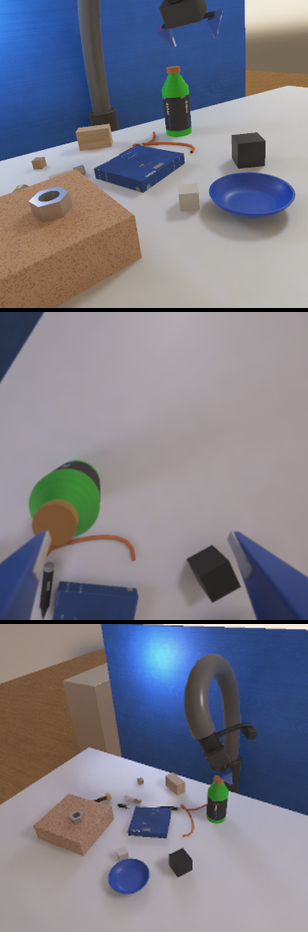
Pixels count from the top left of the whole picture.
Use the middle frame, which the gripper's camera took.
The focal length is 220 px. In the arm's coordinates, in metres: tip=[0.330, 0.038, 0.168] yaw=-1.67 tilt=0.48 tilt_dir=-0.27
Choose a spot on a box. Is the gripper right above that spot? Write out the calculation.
Box: at (94, 610)
Going straight down, the gripper lands at: (114, 474)
Offset right in the picture ≈ -0.029 m
Offset up in the picture ≈ -0.192 m
Picture right, in the arm's axes = (cos(yaw), sin(yaw)) = (cos(-1.67), sin(-1.67)) = (-0.099, -0.995)
Picture up, in the arm's axes = (-sin(yaw), cos(yaw)) = (0.995, -0.099)
Move = offset right · picture right + offset up · picture up = -0.029 · (-0.099, -0.995) + (-0.192) · (0.995, -0.099) = (-0.188, 0.048) m
Target = tip + move = (0.330, 0.038) + (-0.188, 0.048) = (0.142, 0.086) m
Length of the move = √((-0.188)² + 0.048²) = 0.194 m
Lined up (within 0.02 m)? 0.194 ≥ 0.02, so no
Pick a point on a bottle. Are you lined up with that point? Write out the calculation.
Bottle: at (70, 492)
Going straight down, the gripper lands at: (114, 474)
Offset right in the picture ≈ -0.044 m
Offset up in the picture ≈ 0.006 m (measured parallel to the ground, though from here the point appears below the landing spot)
Picture right, in the arm's axes = (cos(yaw), sin(yaw)) = (cos(-1.67), sin(-1.67)) = (-0.099, -0.995)
Picture up, in the arm's axes = (-sin(yaw), cos(yaw)) = (0.995, -0.099)
Move = offset right · picture right + offset up · picture up = -0.044 · (-0.099, -0.995) + 0.006 · (0.995, -0.099) = (0.010, 0.043) m
Target = tip + move = (0.330, 0.038) + (0.010, 0.043) = (0.340, 0.081) m
Length of the move = √(0.010² + 0.043²) = 0.044 m
Lined up (within 0.02 m)? 0.044 ≥ 0.02, so no
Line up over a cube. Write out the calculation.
Cube: at (213, 573)
Going straight down, the gripper lands at: (114, 474)
Offset right in the picture ≈ 0.133 m
Offset up in the picture ≈ -0.129 m
Picture right, in the arm's axes = (cos(yaw), sin(yaw)) = (cos(-1.67), sin(-1.67)) = (-0.099, -0.995)
Picture up, in the arm's axes = (-sin(yaw), cos(yaw)) = (0.995, -0.099)
Move = offset right · picture right + offset up · picture up = 0.133 · (-0.099, -0.995) + (-0.129) · (0.995, -0.099) = (-0.142, -0.120) m
Target = tip + move = (0.330, 0.038) + (-0.142, -0.120) = (0.188, -0.082) m
Length of the move = √((-0.142)² + (-0.120)²) = 0.186 m
Lined up before moving (within 0.02 m)? 0.186 ≥ 0.02, so no
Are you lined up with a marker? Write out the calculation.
Marker: at (46, 587)
Going straight down, the gripper lands at: (114, 474)
Offset right in the picture ≈ -0.095 m
Offset up in the picture ≈ -0.157 m
Picture right, in the arm's axes = (cos(yaw), sin(yaw)) = (cos(-1.67), sin(-1.67)) = (-0.099, -0.995)
Picture up, in the arm's axes = (-sin(yaw), cos(yaw)) = (0.995, -0.099)
Move = offset right · picture right + offset up · picture up = -0.095 · (-0.099, -0.995) + (-0.157) · (0.995, -0.099) = (-0.147, 0.110) m
Target = tip + move = (0.330, 0.038) + (-0.147, 0.110) = (0.183, 0.148) m
Length of the move = √((-0.147)² + 0.110²) = 0.184 m
Lined up (within 0.02 m)? 0.184 ≥ 0.02, so no
